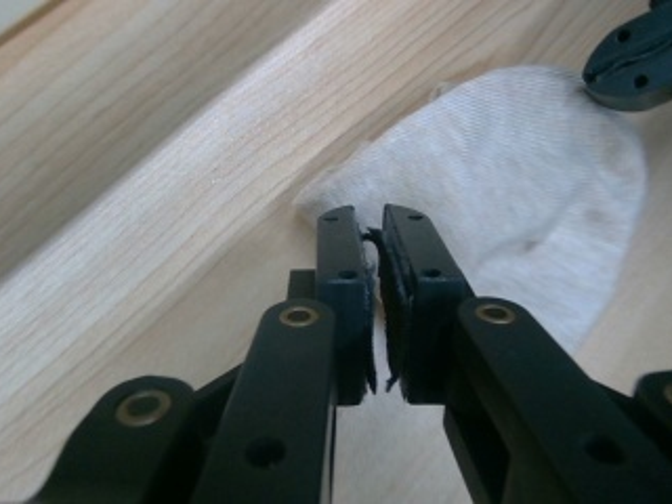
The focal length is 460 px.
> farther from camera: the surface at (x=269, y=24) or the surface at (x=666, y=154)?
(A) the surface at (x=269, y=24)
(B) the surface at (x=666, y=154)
B
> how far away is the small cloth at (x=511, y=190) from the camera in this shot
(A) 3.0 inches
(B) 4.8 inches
B
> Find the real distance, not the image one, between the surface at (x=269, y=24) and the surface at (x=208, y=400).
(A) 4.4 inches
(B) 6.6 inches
A
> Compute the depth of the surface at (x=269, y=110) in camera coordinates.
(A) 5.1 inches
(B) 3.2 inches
A
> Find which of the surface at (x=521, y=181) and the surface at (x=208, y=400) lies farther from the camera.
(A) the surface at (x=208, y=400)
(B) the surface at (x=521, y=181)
B
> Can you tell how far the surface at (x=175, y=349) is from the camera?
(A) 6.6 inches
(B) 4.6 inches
B
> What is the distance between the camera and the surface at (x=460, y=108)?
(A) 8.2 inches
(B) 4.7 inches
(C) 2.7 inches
B
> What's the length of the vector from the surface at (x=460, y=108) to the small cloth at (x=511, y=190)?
1.0 inches
